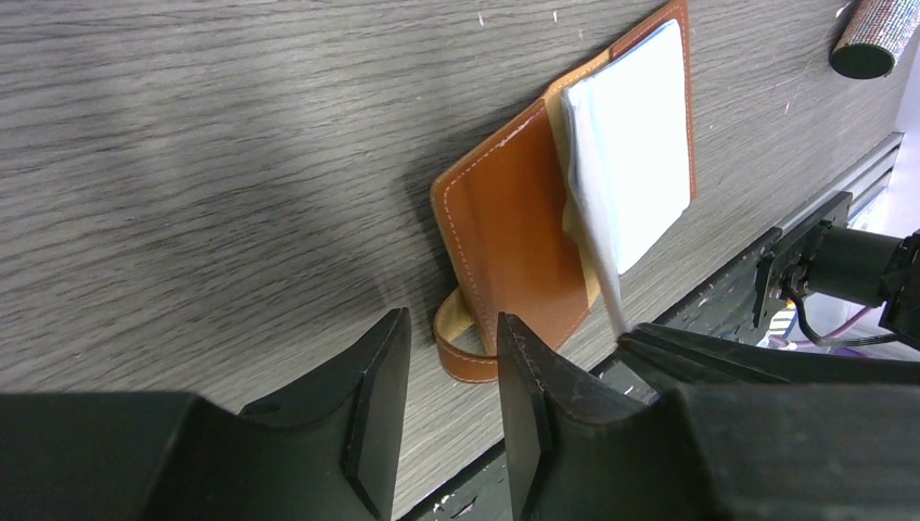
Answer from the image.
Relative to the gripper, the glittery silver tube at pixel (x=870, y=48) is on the right.
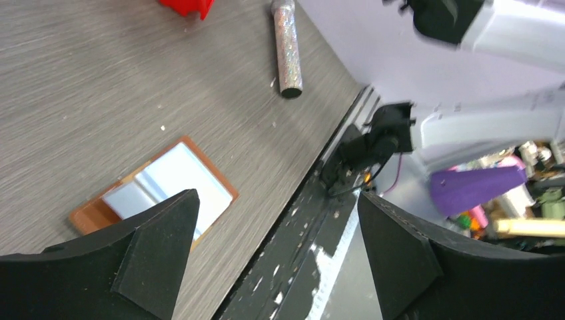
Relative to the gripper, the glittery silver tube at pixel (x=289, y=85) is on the right.
